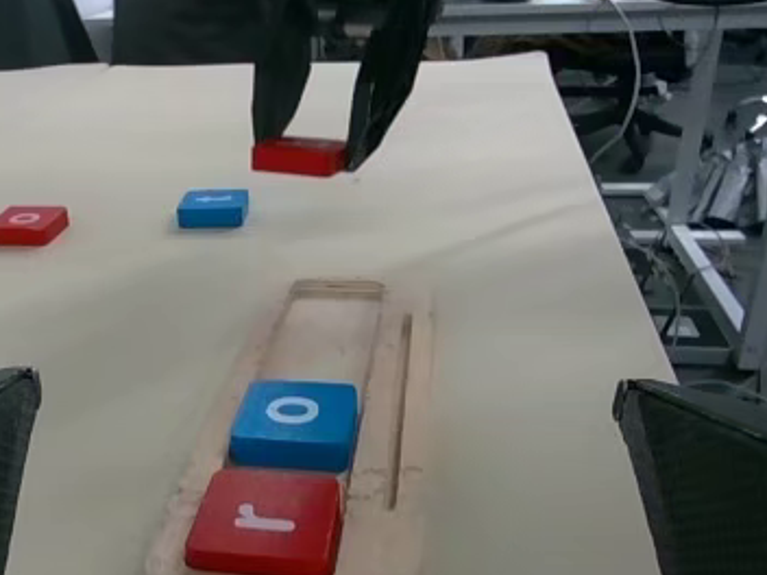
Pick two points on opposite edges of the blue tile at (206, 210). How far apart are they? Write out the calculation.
Physical size ≈ 3.3 cm
Opposite edges: (177, 210), (247, 210)
Size in pixels = 247 − 177 = 70 px
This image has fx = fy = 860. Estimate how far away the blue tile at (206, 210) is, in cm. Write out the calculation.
Distance = focal length × physical size ÷ size in pixels = 860 × 3.3 ÷ 70 = 40.5 cm
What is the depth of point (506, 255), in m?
0.348
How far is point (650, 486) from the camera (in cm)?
9.6
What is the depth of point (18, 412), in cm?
9.4
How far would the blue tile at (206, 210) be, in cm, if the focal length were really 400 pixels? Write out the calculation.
Distance = focal length × physical size ÷ size in pixels = 400 × 3.3 ÷ 70 = 18.9 cm
